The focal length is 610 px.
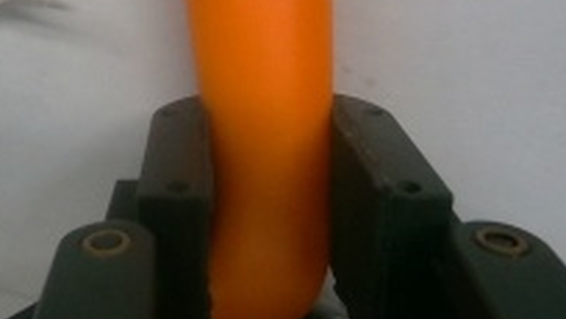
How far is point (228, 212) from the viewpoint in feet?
0.296

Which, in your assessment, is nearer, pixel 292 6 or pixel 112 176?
pixel 292 6

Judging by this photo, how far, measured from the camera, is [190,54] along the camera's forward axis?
0.113m

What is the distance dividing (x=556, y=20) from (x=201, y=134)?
0.078 meters

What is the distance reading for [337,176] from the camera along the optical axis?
0.292ft

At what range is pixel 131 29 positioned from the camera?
0.365 ft

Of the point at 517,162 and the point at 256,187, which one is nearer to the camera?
the point at 256,187

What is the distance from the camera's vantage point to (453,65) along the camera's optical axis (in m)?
0.119

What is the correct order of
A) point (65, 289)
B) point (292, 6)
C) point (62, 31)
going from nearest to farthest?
1. point (65, 289)
2. point (292, 6)
3. point (62, 31)

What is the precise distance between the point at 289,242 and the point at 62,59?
0.056 metres

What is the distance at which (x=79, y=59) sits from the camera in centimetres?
11.0

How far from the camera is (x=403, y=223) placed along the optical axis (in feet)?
0.245

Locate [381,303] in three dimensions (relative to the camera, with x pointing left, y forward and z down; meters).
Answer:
(-0.012, 0.079, 0.018)

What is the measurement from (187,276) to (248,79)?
29mm

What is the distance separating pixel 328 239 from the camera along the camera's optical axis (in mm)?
94

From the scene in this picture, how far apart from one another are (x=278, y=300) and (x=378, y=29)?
56 mm

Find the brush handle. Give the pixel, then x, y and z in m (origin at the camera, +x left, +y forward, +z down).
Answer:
[256,18], at (0.004, 0.084, -0.020)

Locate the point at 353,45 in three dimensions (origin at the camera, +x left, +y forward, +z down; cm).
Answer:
(-1.3, 11.7, -2.2)
